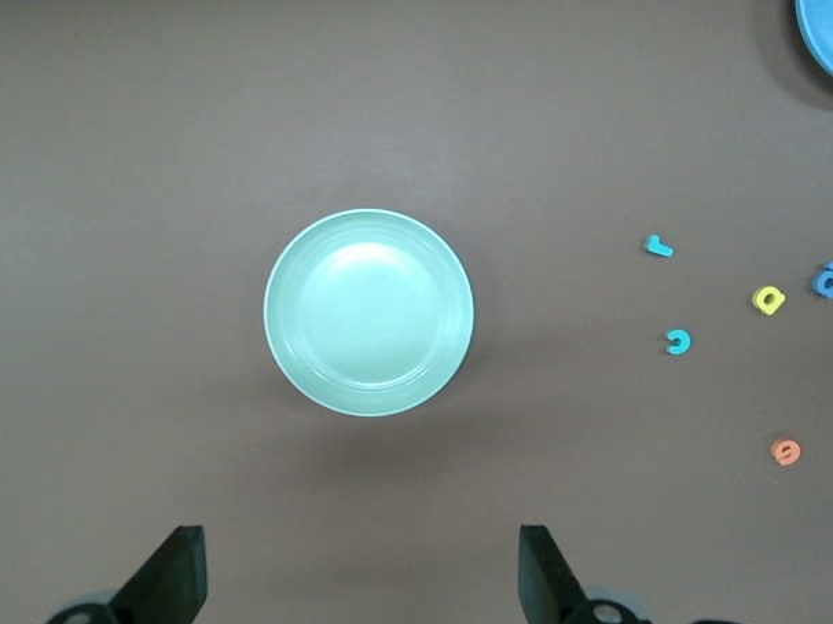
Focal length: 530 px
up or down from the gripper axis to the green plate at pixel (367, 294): up
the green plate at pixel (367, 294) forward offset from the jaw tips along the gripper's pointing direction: 360mm
